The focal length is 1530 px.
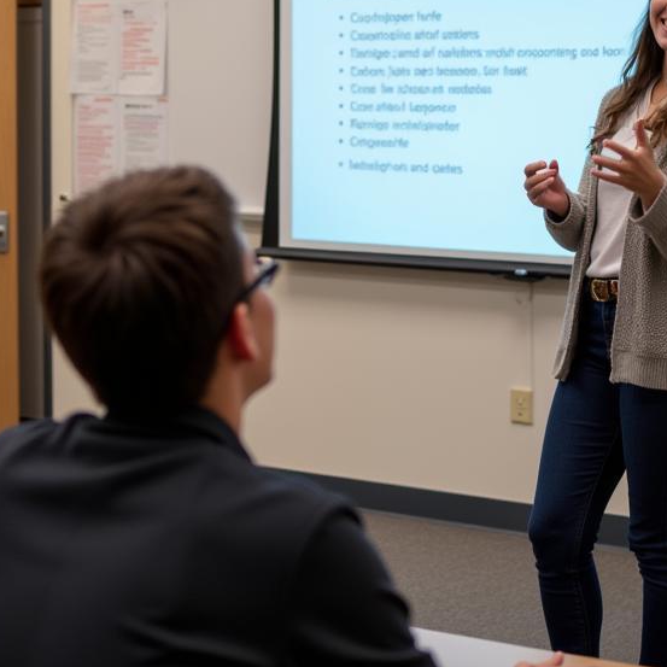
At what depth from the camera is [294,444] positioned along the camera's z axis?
568 cm

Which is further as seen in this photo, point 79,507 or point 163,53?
point 163,53

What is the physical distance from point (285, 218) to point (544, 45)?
1160 mm

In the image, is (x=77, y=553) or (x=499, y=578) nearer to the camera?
(x=77, y=553)

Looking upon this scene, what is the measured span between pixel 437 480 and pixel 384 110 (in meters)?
1.30

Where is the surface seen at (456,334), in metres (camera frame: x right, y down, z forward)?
(0.42, 0.00, 5.26)

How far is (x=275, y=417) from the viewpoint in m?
5.71

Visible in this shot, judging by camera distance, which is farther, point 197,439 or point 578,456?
point 578,456

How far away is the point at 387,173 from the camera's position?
527 cm

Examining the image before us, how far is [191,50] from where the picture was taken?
5.74 meters

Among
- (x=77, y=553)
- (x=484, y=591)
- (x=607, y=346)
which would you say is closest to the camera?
(x=77, y=553)

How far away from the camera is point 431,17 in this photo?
202 inches

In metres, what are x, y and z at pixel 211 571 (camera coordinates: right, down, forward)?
(-0.10, 0.19, 1.24)

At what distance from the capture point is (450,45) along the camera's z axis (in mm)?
5110

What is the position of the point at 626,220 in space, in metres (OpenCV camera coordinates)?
(0.56, -0.22, 2.97)

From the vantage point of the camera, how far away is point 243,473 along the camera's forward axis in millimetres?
1302

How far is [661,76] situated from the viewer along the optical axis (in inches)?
120

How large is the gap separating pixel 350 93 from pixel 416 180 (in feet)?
1.33

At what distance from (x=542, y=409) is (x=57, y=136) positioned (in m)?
2.31

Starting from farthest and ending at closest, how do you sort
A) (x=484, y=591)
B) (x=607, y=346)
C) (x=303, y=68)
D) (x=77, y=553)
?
(x=303, y=68) > (x=484, y=591) > (x=607, y=346) > (x=77, y=553)

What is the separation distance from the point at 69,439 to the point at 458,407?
3.98 metres

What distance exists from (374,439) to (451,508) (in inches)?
14.8

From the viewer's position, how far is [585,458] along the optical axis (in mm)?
3021
